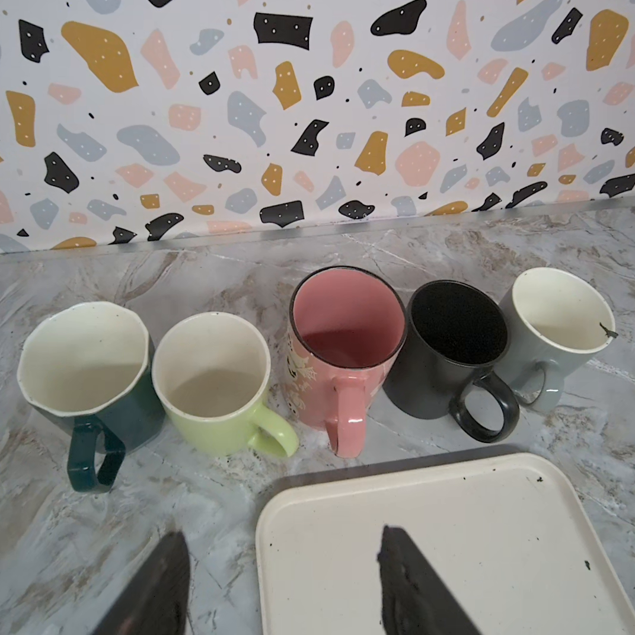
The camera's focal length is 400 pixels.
Operator: Suppose the pink mug gets towed away from the handle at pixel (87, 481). Which side of the pink mug is at the front, left or right?
[1] left
[2] right
Robot: [2] right
Operator: Turning the photo upside down by flipping it top to bottom, on which side would the handle appear, right or left?
[1] left
[2] right
Robot: [1] left
Operator: If the photo were read like a map with north at the top, which of the handle or the pink mug would be further north?
[1] the pink mug
[2] the handle
Robot: [1] the pink mug
